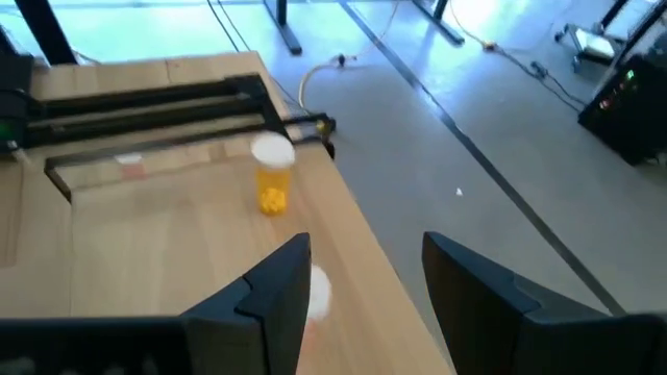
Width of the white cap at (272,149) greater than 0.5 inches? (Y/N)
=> Y
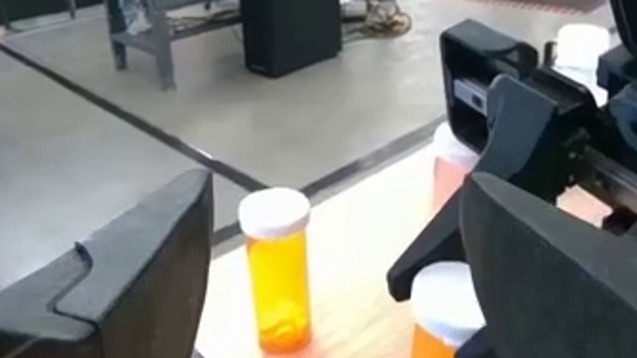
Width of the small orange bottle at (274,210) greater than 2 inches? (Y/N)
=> N
